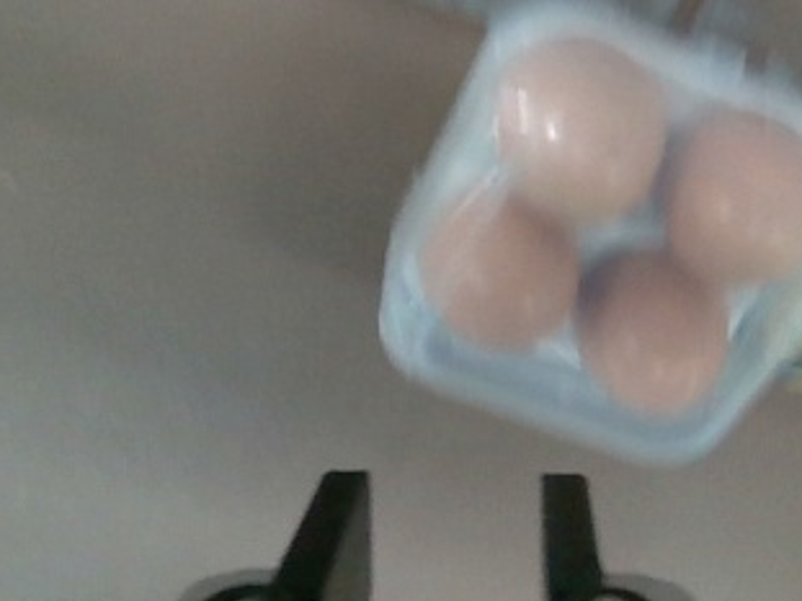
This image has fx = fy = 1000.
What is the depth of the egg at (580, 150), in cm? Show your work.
Actual span ≈ 4.5 cm
Opposite edges: (580, 39), (580, 223)
Span in pixels = 223 − 39 = 184 px
Depth = focal length × actual span ÷ span in pixels = 1000 × 4.5 ÷ 184 = 24.5 cm
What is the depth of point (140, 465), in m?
0.346
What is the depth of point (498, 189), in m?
0.253
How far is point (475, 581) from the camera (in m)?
0.377
